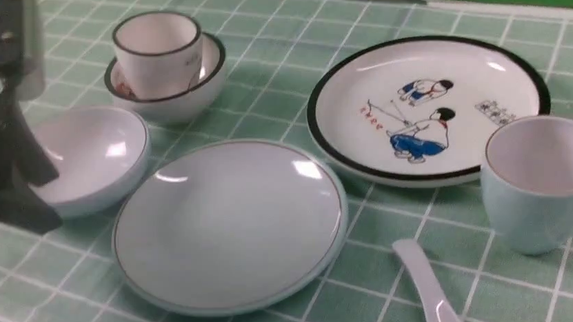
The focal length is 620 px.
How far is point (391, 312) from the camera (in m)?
0.421
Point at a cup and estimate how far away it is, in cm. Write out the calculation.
Location: (547, 165)
Edges: (509, 245), (568, 118)
Size in pixels = √((568 - 509)² + (245 - 118)²) = 140 px
Actual size ≈ 8.8 cm
Distance from the camera = focal length · actual size / size in pixels = 620 · 8.8 / 140 = 39.0 cm
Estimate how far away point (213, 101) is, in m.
0.606
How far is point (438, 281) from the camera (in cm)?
41.4
